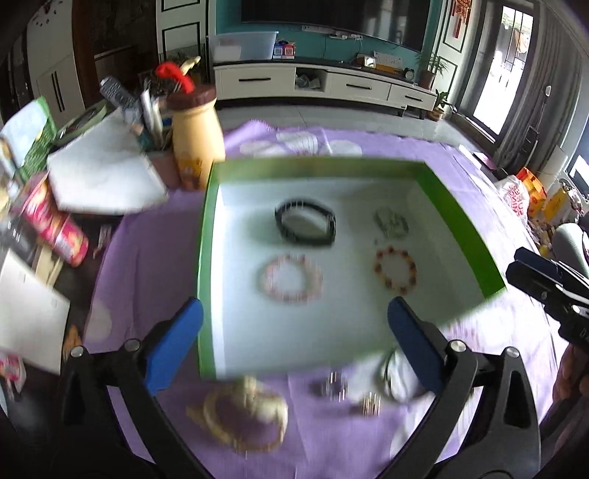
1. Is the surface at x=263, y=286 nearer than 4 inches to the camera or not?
no
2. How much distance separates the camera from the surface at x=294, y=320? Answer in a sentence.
The depth is 7.8 inches.
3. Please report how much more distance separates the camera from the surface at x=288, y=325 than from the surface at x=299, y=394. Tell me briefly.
About 1.5 inches.
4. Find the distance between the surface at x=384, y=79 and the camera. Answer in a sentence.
That's 57.6 inches.
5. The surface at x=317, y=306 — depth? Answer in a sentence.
Its depth is about 8.2 inches.
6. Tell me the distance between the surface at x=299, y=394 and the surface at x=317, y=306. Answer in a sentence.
I'd say 3.4 inches.
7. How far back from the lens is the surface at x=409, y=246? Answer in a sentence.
I'd say 10.3 inches.
